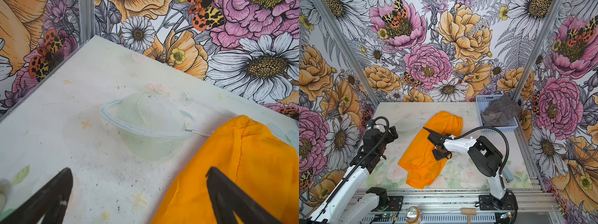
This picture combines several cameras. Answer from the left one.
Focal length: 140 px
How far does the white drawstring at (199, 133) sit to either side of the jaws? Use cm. 17.3 centimeters to the right, more or less.
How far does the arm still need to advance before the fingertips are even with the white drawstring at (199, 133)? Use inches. Around 9.6 inches to go.
